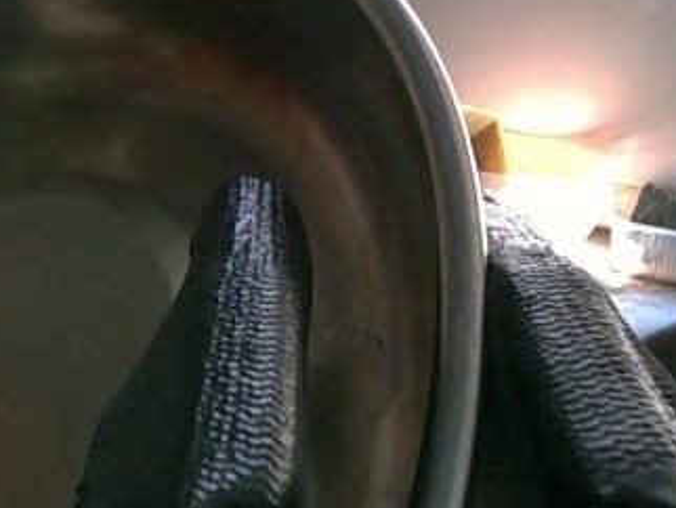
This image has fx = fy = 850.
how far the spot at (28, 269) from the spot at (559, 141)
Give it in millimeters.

478 millimeters

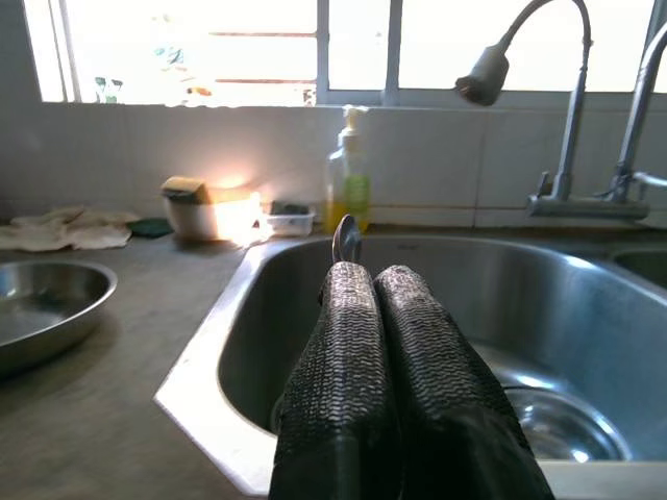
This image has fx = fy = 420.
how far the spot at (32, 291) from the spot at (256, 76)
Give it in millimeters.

501 millimeters

